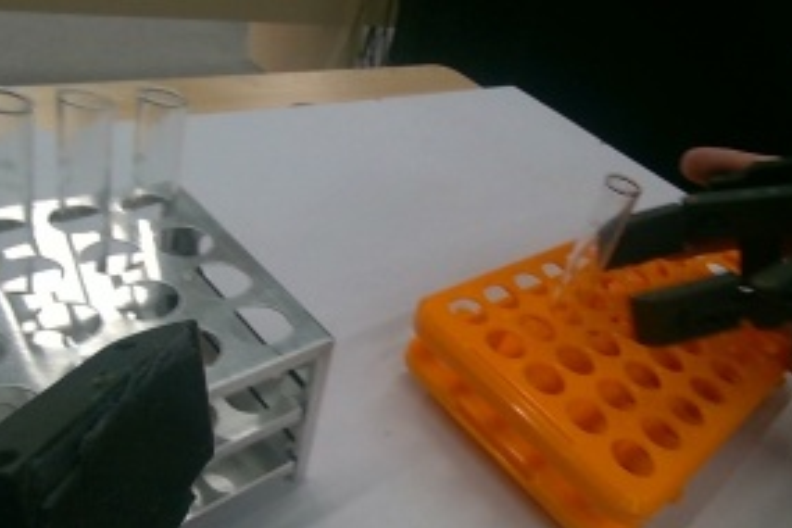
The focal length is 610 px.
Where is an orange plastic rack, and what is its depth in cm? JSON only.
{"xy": [598, 415], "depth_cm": 23.7}
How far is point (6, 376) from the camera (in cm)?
14.8
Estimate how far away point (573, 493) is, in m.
0.231
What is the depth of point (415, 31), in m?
1.467
